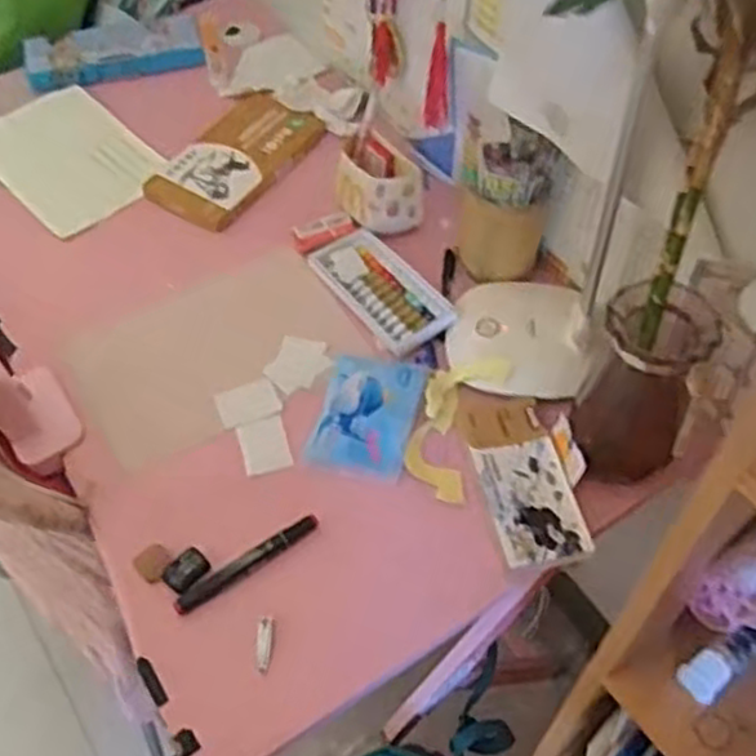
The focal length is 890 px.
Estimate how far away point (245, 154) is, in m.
1.11
